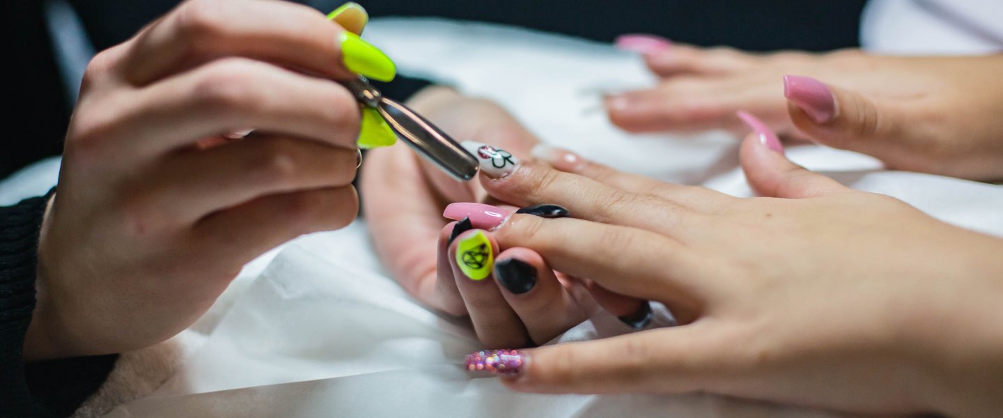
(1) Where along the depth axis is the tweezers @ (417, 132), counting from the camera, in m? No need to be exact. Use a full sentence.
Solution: The z-distance from the camera to the tweezers @ (417, 132) is 0.28 metres.
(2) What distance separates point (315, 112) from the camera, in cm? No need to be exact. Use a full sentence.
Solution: Along the camera's viewing axis, point (315, 112) is 25 centimetres out.
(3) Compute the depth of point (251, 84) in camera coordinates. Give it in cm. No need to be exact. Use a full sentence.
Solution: From where the picture was taken, point (251, 84) is about 25 centimetres away.
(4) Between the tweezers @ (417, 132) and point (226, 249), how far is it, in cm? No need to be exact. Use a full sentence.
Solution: A straight line from point (226, 249) to the tweezers @ (417, 132) would be 8 centimetres long.
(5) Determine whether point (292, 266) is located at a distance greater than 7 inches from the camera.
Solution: yes
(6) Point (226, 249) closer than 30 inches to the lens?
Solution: yes
